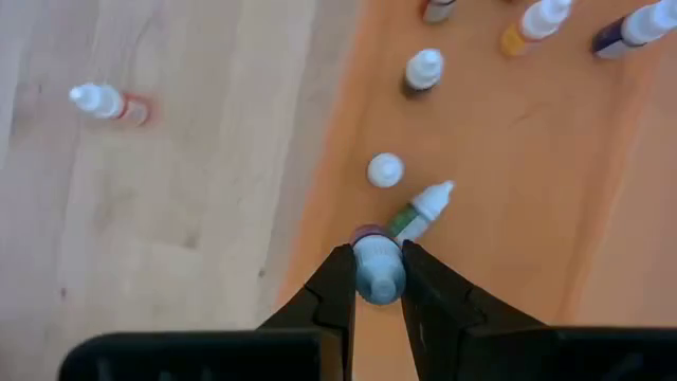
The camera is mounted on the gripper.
Prompt: Can I get the width of the tiny white-topped bottle located at 97,100, in meters? Number only.
Response: 0.017

Prompt: Give the depth of the tiny white-topped bottle located at 97,100 relative to the camera. Report lengths in meters. Number only.
Response: 0.183

